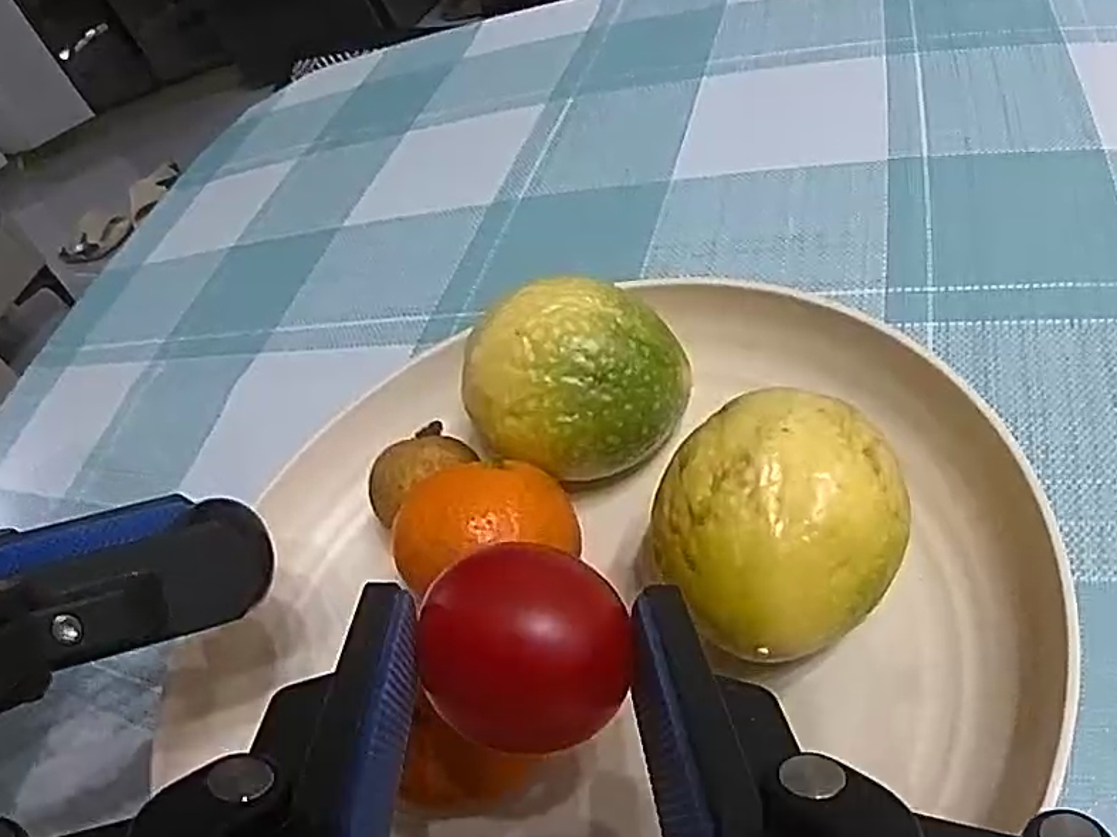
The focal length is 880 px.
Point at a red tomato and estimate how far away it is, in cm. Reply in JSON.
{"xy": [521, 636], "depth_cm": 11.1}
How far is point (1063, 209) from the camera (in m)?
0.22
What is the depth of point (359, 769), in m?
0.08
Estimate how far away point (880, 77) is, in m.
0.29
